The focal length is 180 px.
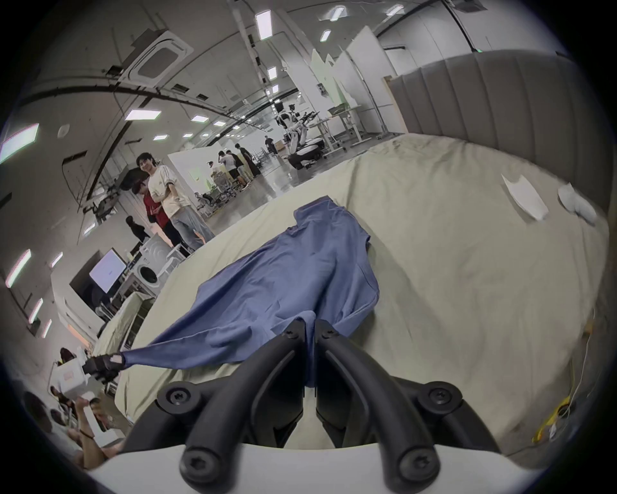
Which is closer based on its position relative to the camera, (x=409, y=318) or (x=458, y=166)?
(x=409, y=318)

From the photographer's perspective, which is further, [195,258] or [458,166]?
[195,258]

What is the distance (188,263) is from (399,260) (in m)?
1.239

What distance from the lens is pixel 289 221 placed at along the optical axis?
668 millimetres

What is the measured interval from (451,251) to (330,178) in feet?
2.227

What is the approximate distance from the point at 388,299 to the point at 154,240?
3314 millimetres

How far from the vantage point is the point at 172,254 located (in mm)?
2259

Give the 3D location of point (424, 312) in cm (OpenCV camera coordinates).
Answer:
(16.1, 9.0, 21.0)

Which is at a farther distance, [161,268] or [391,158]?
[161,268]

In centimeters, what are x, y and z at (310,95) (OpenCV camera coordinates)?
(7.9, -479.9, 446.0)

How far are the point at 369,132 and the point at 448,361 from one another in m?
4.481

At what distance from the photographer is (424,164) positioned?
497 millimetres

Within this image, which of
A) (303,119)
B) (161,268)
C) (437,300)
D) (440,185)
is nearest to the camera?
(437,300)

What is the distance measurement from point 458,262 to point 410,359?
0.170m

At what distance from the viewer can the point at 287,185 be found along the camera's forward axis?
3.390 metres

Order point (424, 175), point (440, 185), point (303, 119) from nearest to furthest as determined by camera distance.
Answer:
point (440, 185) < point (424, 175) < point (303, 119)

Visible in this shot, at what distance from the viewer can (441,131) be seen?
57.8 cm

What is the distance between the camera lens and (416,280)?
0.833ft

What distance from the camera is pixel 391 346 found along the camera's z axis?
201 millimetres

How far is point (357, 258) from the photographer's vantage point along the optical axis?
0.321m

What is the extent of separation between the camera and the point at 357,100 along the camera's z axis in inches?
113.46

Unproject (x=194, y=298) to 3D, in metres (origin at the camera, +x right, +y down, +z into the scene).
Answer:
(-0.445, 0.201, 0.607)

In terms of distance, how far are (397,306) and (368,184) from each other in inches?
18.34
